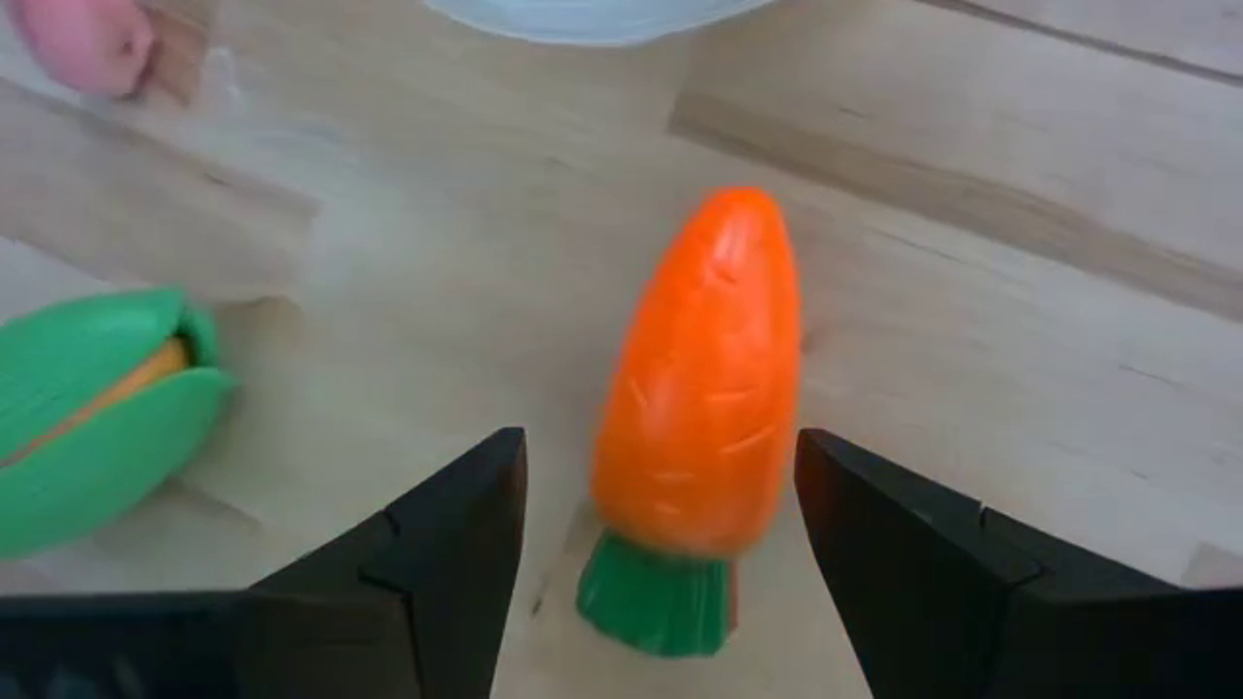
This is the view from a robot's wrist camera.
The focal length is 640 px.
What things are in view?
Toy carrot, green husk-like toy, pink object, pale rounded rim, black gripper jaws
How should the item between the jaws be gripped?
Gently, across its widest part
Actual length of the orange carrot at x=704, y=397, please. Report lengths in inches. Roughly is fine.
3 in
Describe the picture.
A black gripper is poised around an orange toy carrot on a wood-look surface, with a green toy, a pink object and a pale rounded rim partly in view.
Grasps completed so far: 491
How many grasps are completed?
491 grasps
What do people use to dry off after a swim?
A towel
